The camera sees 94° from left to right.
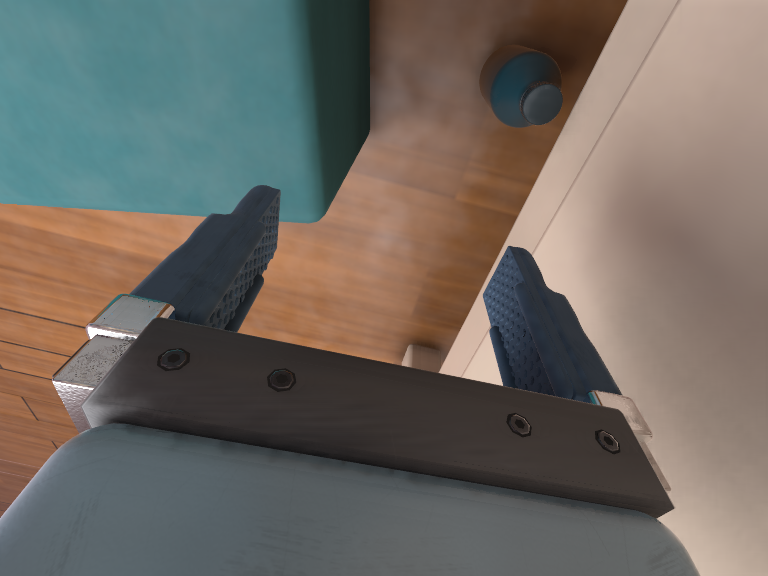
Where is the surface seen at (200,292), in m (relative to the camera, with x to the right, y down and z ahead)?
(-0.044, 0.001, 0.086)

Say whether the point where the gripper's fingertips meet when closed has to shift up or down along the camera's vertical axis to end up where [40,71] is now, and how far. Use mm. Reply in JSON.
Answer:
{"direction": "up", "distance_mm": 123}

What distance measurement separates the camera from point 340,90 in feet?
0.978

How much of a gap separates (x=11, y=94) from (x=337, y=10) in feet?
0.766

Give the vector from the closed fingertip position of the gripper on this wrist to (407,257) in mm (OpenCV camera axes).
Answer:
(38, -35, 463)

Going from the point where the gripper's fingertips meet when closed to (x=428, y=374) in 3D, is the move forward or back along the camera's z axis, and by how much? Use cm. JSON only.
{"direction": "back", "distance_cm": 8.3}

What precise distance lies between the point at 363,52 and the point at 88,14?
254mm

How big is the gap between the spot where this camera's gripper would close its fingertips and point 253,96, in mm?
154

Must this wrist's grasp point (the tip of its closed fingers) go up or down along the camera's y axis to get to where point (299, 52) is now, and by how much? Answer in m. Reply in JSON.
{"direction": "up", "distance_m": 0.123}

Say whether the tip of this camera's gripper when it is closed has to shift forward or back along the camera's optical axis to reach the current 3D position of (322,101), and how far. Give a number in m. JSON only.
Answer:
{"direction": "forward", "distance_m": 0.096}

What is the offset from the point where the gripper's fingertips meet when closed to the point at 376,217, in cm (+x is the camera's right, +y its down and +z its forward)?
(-1.5, -9.6, 42.4)

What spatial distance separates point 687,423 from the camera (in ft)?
0.373

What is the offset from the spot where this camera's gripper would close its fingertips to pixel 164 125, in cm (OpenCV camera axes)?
(-15.3, -9.4, 9.1)

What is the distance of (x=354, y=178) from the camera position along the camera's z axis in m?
0.541

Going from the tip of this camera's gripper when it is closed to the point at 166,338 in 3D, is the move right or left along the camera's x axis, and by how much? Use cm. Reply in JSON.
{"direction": "left", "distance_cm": 4.0}

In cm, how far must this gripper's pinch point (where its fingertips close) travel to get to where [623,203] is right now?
11.6

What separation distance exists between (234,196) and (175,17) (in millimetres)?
109

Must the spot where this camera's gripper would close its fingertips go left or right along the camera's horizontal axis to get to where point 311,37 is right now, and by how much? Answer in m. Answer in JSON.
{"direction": "left", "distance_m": 0.047}

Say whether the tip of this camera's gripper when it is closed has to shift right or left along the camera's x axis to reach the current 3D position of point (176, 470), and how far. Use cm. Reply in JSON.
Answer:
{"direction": "left", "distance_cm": 2.9}

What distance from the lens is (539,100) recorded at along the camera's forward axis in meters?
0.298
